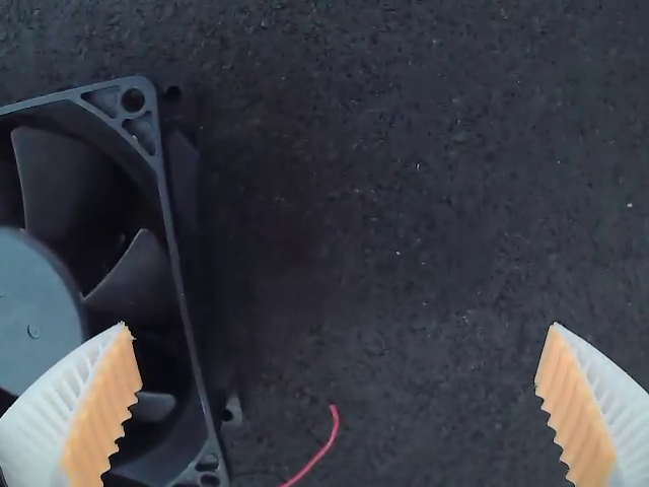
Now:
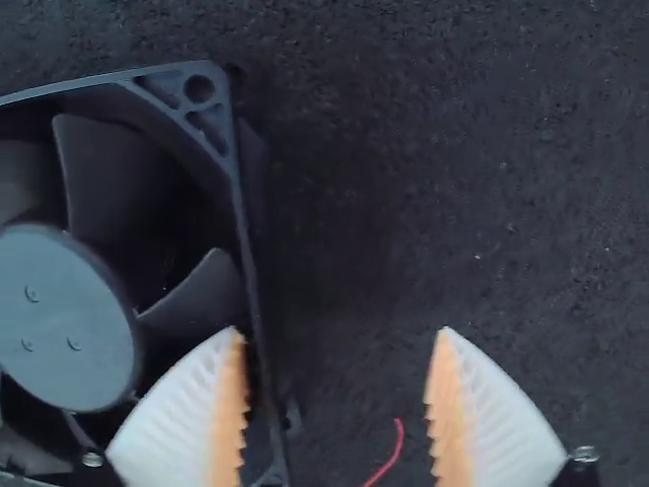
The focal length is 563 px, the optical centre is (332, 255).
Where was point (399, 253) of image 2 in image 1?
[326, 252]
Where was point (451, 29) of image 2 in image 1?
[367, 46]
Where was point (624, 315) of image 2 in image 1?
[552, 304]
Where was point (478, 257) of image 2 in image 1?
[399, 253]
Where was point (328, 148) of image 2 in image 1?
[258, 159]
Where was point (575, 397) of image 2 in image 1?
[511, 387]
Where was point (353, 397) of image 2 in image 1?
[293, 390]
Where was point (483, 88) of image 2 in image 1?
[397, 98]
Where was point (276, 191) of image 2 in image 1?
[214, 199]
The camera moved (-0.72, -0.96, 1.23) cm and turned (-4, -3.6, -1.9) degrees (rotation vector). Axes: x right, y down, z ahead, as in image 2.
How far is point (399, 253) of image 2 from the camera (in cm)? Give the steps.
Match in image 1: (326, 252)
Lens distortion: small
With the camera's turn undone = (326, 252) rotated by (4, 3.6, 1.9) degrees = (362, 213)
Disparity in y = 213 - 253 = -40 px
Pixels from centre = 213 - 255 = -42 px
Depth = (focal length × move down - pixels from centre × move ahead) / disparity = (563 × (-0.96) - (-42) × 1.23) / (-40) = (-540.48 - (-51.66)) / (-40) = -488.82 / (-40) = 12.2 cm
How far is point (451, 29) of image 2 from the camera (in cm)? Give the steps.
Match in image 1: (367, 46)
Lens distortion: too large to triangulate
Depth by eye ≈ 10.3 cm
